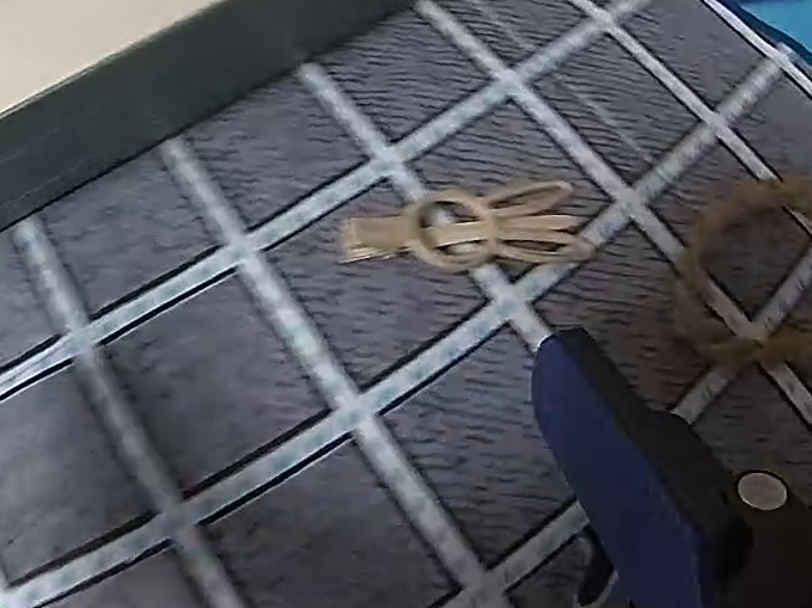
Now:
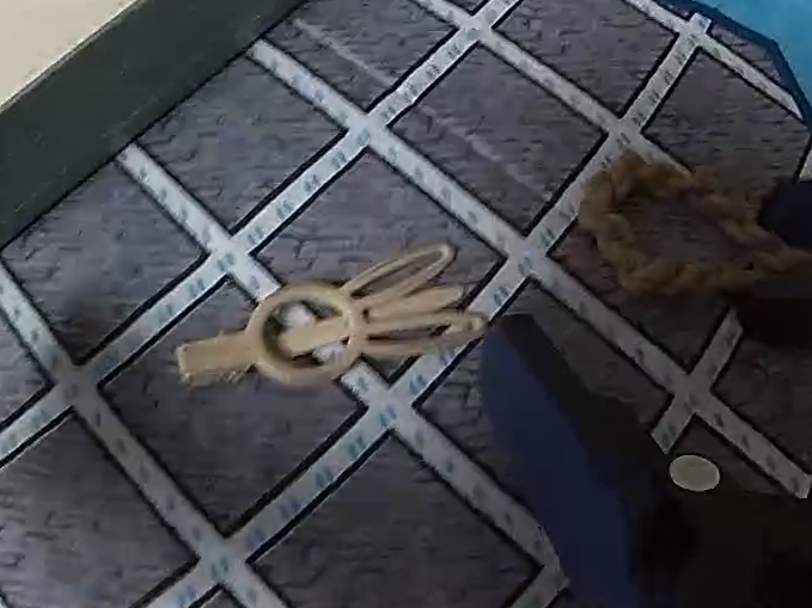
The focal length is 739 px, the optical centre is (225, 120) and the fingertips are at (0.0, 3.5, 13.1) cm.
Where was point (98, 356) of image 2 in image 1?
[266, 226]
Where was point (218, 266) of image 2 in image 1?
[377, 169]
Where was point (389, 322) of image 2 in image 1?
[518, 232]
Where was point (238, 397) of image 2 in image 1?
[385, 274]
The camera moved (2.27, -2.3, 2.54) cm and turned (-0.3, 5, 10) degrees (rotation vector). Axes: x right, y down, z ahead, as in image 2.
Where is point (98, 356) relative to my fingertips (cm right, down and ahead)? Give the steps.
Same point in image 1: (266, 226)
Lens distortion: small
With the camera's turn undone = (266, 226) rotated by (0.3, -5, -10) degrees = (219, 219)
Shift in y = 219 − 356 = -137 px
Pixels from centre = 219 − 120 = 99 px
Depth = (focal length × move down − pixels from centre × move ahead) ÷ shift = (739 × (-2.3) − 99 × 2.54) ÷ (-137) = (-1699.7 − 251.46) ÷ (-137) = -1951.16 ÷ (-137) = 14.2 cm
Right of the camera ≈ -2.6 cm
Down from the camera ≈ 4.8 cm
From the fingertips = (right, down, depth) − fingertips = (-2.6, 4.8, 14.2) − (0.0, 3.5, 13.1) = (-2.6, 1.3, 1.1) cm
Between the fingers? maybe
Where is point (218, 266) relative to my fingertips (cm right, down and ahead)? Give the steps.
Same point in image 1: (377, 169)
Lens distortion: small
With the camera's turn undone = (377, 169) rotated by (0.3, -5, -10) degrees = (317, 143)
Shift in y = 143 − 266 = -123 px
Pixels from centre = 143 − 120 = 23 px
Depth = (focal length × move down − pixels from centre × move ahead) ÷ shift = (739 × (-2.3) − 23 × 2.54) ÷ (-123) = (-1699.7 − 58.42) ÷ (-123) = -1758.12 ÷ (-123) = 14.3 cm
Right of the camera = (x − centre x) × depth ÷ focal length = (218 − 225) × 14.3 ÷ 739 = -0.1 cm
Down from the camera = (y − centre y) × depth ÷ focal length = (266 − 120) × 14.3 ÷ 739 = 2.8 cm
From the fingertips = (right, down, depth) − fingertips = (-0.1, 2.8, 14.3) − (0.0, 3.5, 13.1) = (-0.1, -0.7, 1.2) cm
Between the fingers? maybe
